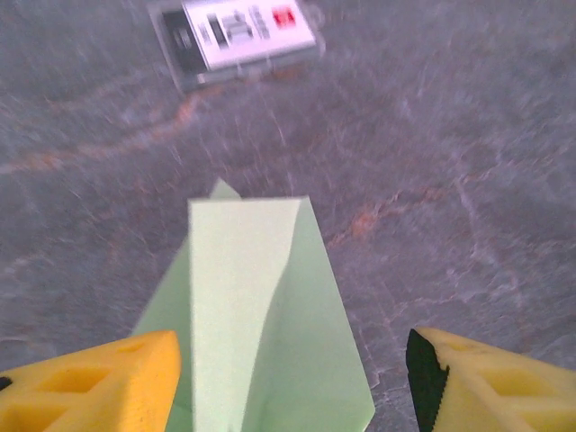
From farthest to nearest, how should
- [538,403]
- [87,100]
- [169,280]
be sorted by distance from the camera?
[87,100]
[169,280]
[538,403]

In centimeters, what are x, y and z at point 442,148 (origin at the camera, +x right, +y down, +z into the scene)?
(9.2, -3.9, 20.5)

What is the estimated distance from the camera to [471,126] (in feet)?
0.697

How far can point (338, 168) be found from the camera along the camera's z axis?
19.3cm

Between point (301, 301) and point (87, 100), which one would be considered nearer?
point (301, 301)

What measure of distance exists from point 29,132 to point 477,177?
24.3 centimetres

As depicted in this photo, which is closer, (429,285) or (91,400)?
(91,400)

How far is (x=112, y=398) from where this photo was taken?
66 millimetres

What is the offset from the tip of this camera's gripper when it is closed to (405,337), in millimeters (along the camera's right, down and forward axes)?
(57, 23, 76)

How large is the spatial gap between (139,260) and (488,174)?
195 mm

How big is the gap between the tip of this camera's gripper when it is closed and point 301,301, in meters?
0.071

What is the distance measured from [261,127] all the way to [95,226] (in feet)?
0.322

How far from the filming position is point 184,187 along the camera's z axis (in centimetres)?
18.0

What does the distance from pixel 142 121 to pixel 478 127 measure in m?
0.195

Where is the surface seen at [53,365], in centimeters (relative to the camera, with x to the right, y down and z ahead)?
(-5.0, 3.2, 7.6)

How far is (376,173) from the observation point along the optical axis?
7.67 inches

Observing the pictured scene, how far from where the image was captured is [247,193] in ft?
0.598

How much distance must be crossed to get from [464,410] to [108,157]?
0.594 ft

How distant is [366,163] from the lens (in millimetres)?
196

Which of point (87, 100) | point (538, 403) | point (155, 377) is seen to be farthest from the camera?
point (87, 100)

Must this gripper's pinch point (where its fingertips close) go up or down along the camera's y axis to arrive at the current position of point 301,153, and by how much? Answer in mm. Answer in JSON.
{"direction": "up", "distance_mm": 69}

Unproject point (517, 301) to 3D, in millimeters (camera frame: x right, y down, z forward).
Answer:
(121, 44, 181)

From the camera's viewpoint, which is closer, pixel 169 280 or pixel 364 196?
pixel 169 280

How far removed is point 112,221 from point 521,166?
0.229 meters

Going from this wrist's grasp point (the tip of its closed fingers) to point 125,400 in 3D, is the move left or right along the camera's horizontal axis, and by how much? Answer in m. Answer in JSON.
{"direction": "left", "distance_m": 0.033}

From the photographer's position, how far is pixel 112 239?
6.60 inches

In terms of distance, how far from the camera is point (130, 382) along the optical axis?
73mm
